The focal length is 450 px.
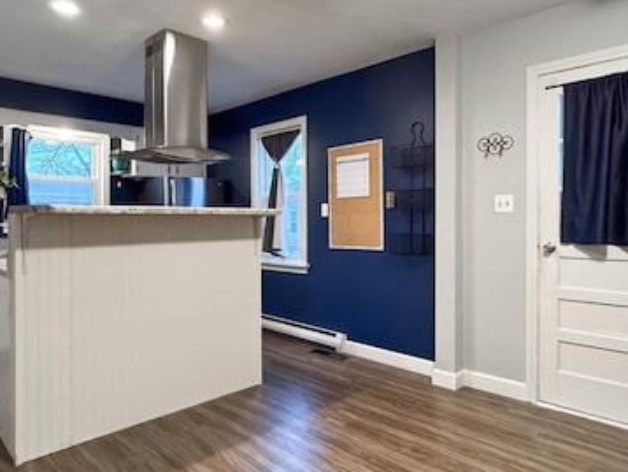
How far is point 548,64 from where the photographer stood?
2.87 meters

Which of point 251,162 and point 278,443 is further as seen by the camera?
point 251,162

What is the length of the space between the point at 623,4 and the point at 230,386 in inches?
134

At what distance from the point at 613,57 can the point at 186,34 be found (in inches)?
111

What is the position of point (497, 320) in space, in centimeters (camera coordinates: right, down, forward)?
(128, 59, 317)

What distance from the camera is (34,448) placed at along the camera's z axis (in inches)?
89.3

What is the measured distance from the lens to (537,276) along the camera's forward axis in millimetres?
2976

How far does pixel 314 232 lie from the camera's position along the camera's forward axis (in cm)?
452

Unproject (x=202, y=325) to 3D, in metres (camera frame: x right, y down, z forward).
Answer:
(-0.73, 0.58, 2.94)

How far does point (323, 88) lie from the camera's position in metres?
4.33

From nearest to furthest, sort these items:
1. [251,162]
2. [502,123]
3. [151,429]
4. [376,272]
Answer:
1. [151,429]
2. [502,123]
3. [376,272]
4. [251,162]

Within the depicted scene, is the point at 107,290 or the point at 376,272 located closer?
the point at 107,290

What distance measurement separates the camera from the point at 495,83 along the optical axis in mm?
3113

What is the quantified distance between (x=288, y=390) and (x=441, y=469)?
4.16 ft

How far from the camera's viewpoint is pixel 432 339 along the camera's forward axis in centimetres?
354

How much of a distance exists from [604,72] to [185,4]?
2606 mm

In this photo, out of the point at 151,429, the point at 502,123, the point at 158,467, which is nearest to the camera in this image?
the point at 158,467

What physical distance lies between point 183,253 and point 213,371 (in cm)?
83

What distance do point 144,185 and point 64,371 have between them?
3.11m

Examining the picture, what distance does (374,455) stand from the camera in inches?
91.8

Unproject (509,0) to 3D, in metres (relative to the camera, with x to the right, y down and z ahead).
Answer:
(1.21, -1.46, 2.75)

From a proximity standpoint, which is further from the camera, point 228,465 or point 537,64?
point 537,64

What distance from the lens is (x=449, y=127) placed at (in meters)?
3.28
